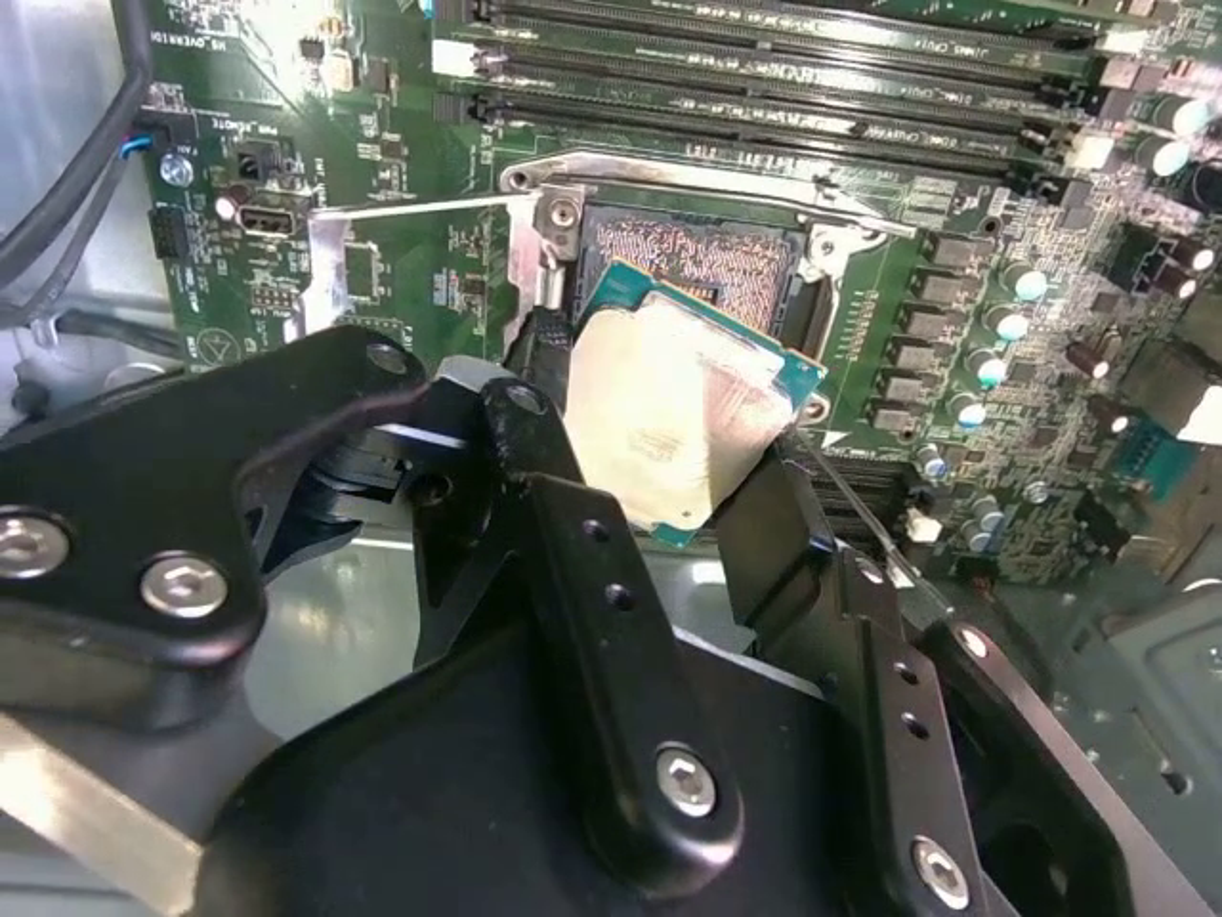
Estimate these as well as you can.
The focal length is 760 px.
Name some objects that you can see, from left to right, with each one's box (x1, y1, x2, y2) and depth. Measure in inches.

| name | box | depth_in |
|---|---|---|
| black cable | [0, 0, 153, 288] | 6.0 |
| black cable | [0, 155, 126, 329] | 6.1 |
| black cable | [55, 309, 181, 359] | 9.2 |
| green computer motherboard | [141, 0, 1222, 583] | 7.9 |
| black RAM slot | [472, 90, 1008, 181] | 7.0 |
| silver cylindrical capacitor | [913, 443, 947, 481] | 9.2 |
| silver cylindrical capacitor | [947, 392, 987, 430] | 8.8 |
| silver cylindrical capacitor | [960, 522, 991, 552] | 9.9 |
| silver cylindrical capacitor | [966, 348, 1008, 390] | 8.5 |
| silver cylindrical capacitor | [970, 495, 1004, 533] | 9.7 |
| silver cylindrical capacitor | [983, 306, 1029, 342] | 8.2 |
| silver cylindrical capacitor | [1001, 262, 1048, 302] | 7.9 |
| silver cylindrical capacitor | [1132, 136, 1191, 178] | 7.2 |
| silver cylindrical capacitor | [1153, 96, 1214, 138] | 7.1 |

